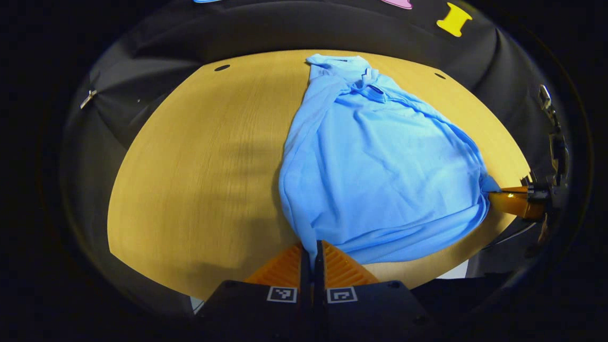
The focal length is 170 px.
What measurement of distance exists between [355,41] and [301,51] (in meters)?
0.209

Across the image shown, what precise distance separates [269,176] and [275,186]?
0.050ft

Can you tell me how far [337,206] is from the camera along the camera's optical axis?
0.155 meters

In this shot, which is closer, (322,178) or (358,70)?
(322,178)

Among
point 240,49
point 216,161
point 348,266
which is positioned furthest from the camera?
point 240,49

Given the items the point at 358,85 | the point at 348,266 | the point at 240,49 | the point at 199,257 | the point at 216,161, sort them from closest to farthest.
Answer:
the point at 348,266, the point at 199,257, the point at 216,161, the point at 358,85, the point at 240,49

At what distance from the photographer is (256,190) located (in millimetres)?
171

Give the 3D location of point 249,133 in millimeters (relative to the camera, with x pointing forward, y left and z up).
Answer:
(219, 75, 58)

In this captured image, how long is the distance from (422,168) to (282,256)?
19.1cm

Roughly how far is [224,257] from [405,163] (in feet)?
0.760

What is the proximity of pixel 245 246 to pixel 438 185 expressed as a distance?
228 mm

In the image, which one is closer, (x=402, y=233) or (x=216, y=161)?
(x=402, y=233)

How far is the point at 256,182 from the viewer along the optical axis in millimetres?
177

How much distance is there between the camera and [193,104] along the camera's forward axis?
10.99 inches

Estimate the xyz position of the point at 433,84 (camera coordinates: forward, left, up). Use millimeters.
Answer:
(345, -399, 305)

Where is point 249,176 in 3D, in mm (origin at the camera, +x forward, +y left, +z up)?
(181, 60, -7)

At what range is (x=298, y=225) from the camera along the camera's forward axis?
0.136m

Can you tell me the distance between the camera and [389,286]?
0.199 ft

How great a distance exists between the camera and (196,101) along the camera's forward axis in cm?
28.6

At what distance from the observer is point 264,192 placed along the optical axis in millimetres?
170

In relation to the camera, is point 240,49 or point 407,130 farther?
point 240,49

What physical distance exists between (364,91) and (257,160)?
22.1 cm

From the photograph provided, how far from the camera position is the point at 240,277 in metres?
0.119
